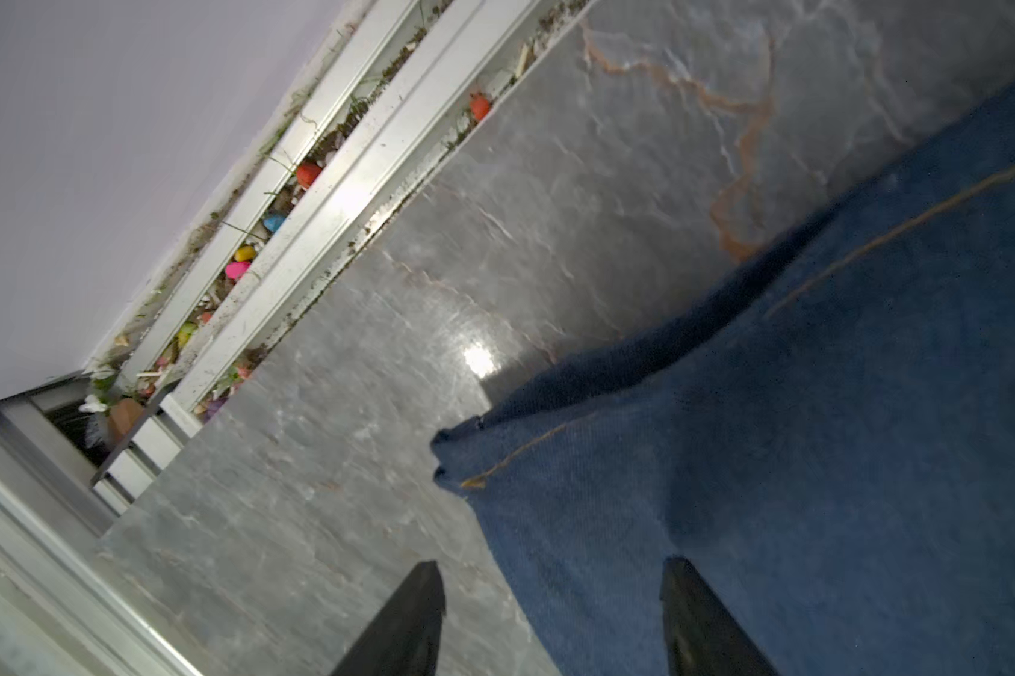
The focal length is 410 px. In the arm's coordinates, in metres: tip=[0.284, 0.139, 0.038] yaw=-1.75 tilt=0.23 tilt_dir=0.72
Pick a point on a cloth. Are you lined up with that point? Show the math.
Cloth: pixel (851, 437)
Spot straight below the gripper: (554, 516)
Offset right in the image ~ 0.069 m
Offset up in the image ~ 0.032 m
Image right, in the arm's axes = (cos(yaw), sin(yaw)) = (cos(-1.75), sin(-1.75)) = (-0.178, -0.984)
Image up, in the arm's axes = (-sin(yaw), cos(yaw)) = (0.984, -0.178)
Move = offset right * image right + offset up * image up = 0.069 * (-0.178, -0.984) + 0.032 * (0.984, -0.178) = (0.019, -0.074) m
New position = tip + move = (0.284, 0.139) + (0.019, -0.074) = (0.303, 0.065) m
Length of the move = sqrt(0.019**2 + (-0.074)**2) = 0.076 m
Lined up (within 0.02 m)? 0.076 >= 0.02, so no
